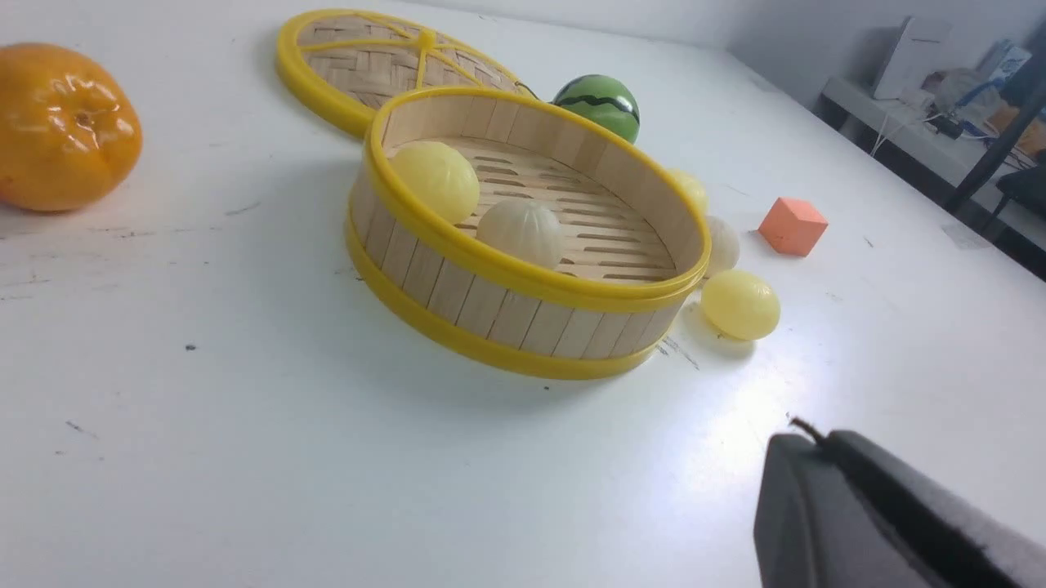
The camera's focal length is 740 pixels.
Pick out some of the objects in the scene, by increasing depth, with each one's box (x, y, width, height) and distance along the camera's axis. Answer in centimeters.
1. orange persimmon: [0, 43, 142, 169], 34.0 cm
2. white ball: [476, 198, 88, 71], 40.8 cm
3. yellow ball: [390, 141, 90, 83], 41.9 cm
4. yellow ball: [700, 270, 80, 71], 48.9 cm
5. bamboo steamer basket: [345, 88, 365, 291], 50.1 cm
6. white ball: [705, 216, 35, 62], 54.2 cm
7. woven bamboo steamer lid: [277, 10, 256, 127], 56.3 cm
8. yellow ball: [668, 169, 41, 46], 59.1 cm
9. orange cube: [758, 198, 70, 58], 62.7 cm

